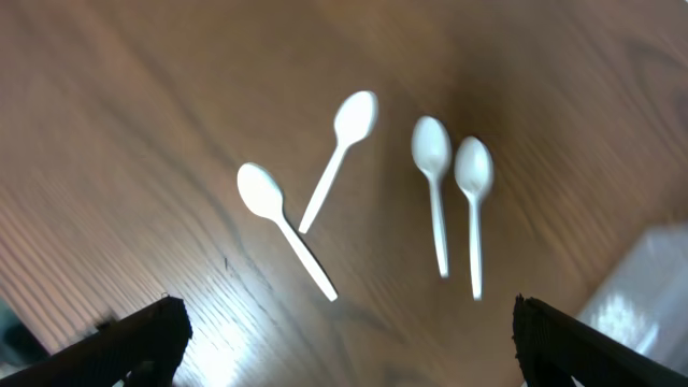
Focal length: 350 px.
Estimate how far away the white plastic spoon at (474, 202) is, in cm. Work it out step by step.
Actual size ≈ 17.1 cm
Edges: (474, 138), (474, 296)
Size in pixels = 296 - 138 = 158 px
Depth = focal length · actual size / size in pixels = 350 · 17.1 / 158 = 37.9 cm
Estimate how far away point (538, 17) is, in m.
0.412
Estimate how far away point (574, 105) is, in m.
0.403
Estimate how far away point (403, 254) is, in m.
0.373
